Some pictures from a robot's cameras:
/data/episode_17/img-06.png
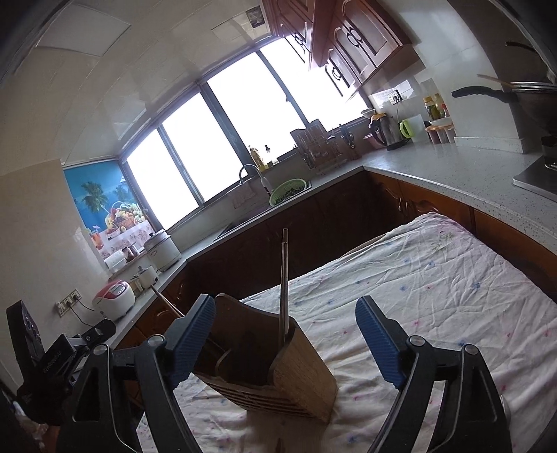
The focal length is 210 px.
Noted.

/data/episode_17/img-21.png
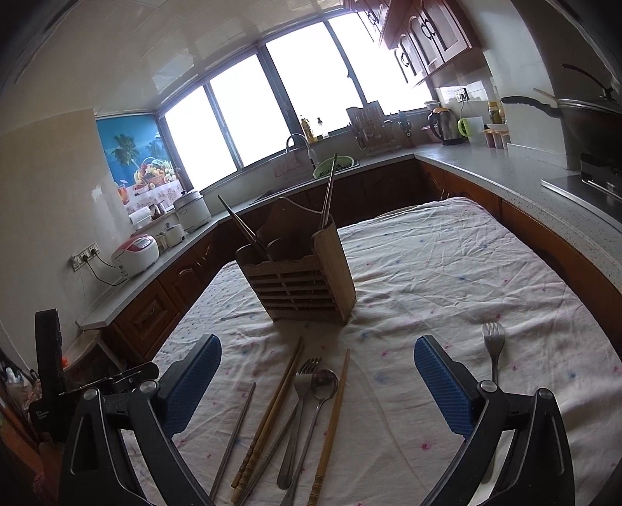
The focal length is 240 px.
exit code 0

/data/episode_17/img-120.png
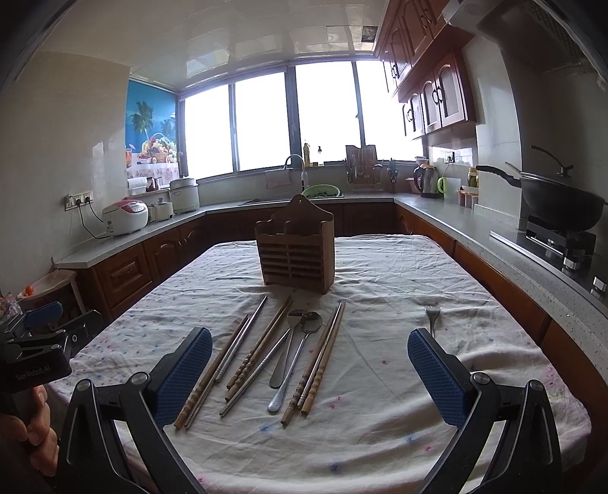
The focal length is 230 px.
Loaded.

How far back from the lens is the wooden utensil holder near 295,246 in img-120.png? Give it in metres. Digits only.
0.44
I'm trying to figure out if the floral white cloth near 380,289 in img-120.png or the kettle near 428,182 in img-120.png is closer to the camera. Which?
floral white cloth
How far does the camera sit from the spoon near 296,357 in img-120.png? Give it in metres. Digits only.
0.29
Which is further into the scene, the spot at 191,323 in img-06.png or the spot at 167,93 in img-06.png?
spot at 167,93 in img-06.png
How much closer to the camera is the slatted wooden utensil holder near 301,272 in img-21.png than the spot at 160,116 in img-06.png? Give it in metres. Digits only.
1.47
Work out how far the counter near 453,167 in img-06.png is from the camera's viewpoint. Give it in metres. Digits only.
0.47
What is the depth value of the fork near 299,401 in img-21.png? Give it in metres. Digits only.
0.24
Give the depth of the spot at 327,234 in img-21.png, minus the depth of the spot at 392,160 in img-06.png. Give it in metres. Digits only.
-0.60
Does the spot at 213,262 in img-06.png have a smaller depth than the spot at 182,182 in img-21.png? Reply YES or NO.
YES
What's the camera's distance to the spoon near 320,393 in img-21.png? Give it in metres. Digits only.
0.24
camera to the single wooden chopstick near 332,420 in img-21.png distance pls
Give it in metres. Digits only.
0.21
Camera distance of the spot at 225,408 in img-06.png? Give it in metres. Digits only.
0.27
